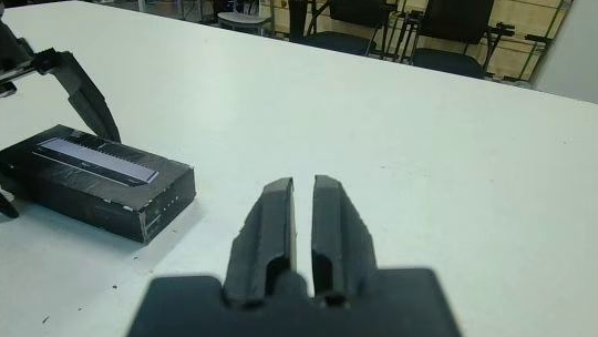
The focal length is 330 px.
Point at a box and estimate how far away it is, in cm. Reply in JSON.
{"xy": [91, 181], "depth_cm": 20.7}
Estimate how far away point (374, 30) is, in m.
2.602
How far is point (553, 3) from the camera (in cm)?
230.5
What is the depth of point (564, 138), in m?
0.424
